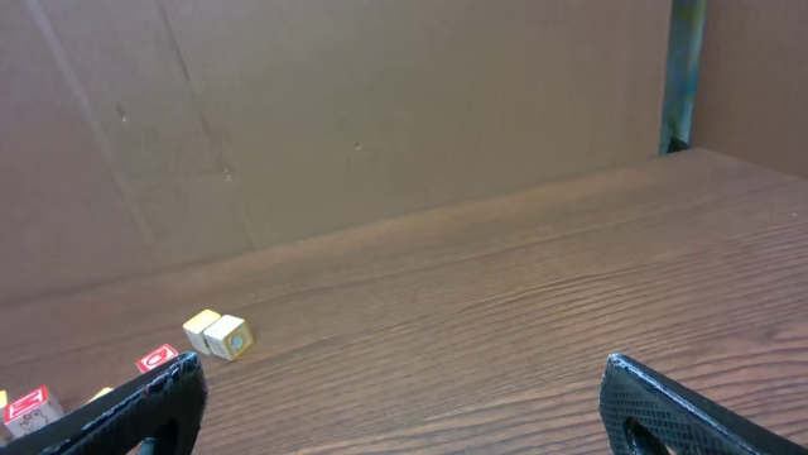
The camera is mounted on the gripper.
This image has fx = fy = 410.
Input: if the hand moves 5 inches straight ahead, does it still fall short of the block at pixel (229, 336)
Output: yep
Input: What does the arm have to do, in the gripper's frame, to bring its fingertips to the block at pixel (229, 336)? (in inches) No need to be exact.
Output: The gripper should go 7 inches left, 8 inches down and 10 inches forward.
